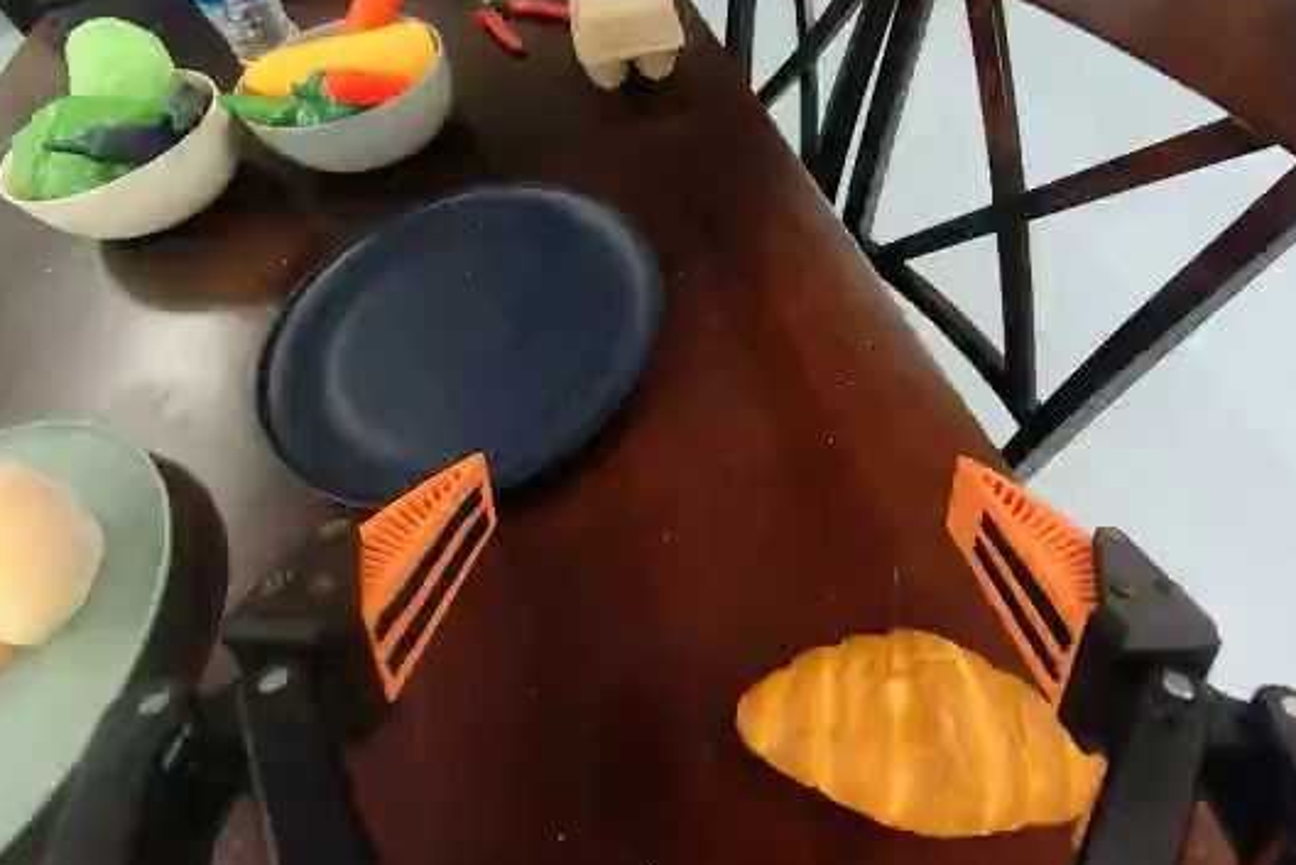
### Say which is more distant from the camera: the dark plate or the croissant.
Of the dark plate and the croissant, the camera is farther from the dark plate.

### Looking at the dark plate, how wide is it? No need to be exact.
The true width of the dark plate is 25cm.

### Can you estimate how far the tabletop is from the croissant? No need to be exact.
Measured point to point, the croissant and the tabletop are 14cm apart.

